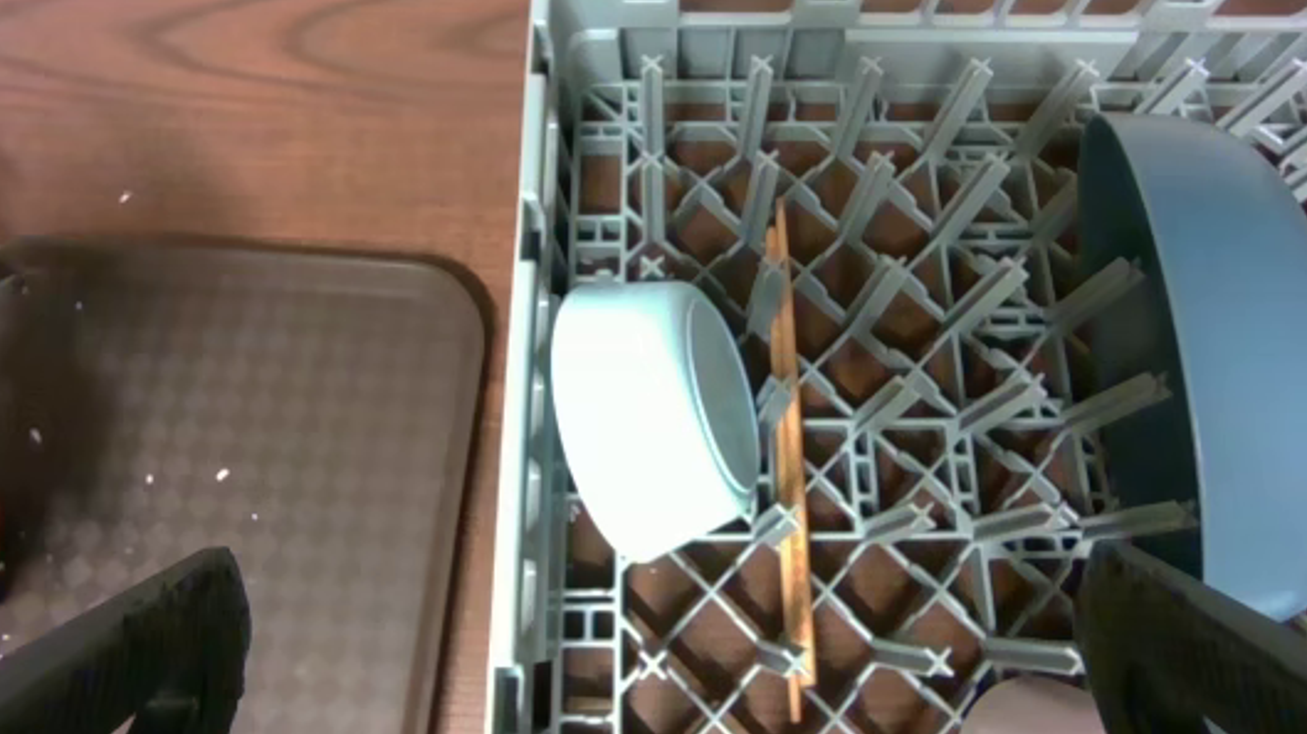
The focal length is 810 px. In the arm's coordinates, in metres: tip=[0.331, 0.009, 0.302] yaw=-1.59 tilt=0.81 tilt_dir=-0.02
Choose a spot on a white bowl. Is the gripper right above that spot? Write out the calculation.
White bowl: at (653, 399)
Where the gripper would land: (669, 637)
Error right in the picture ≈ -0.006 m
Error up in the picture ≈ 0.081 m
Picture right, in the arm's axes = (cos(yaw), sin(yaw)) = (cos(-1.59), sin(-1.59)) = (-0.019, -1.000)
Picture up, in the arm's axes = (-sin(yaw), cos(yaw)) = (1.000, -0.019)
Move = error right × picture right + error up × picture up = -0.006 × (-0.019, -1.000) + 0.081 × (1.000, -0.019) = (0.081, 0.004) m
Goal = tip + move = (0.331, 0.009) + (0.081, 0.004) = (0.412, 0.013) m
Length of the move = √(0.081² + 0.004²) = 0.081 m
Lined up (within 0.02 m)? 0.081 ≥ 0.02, so no
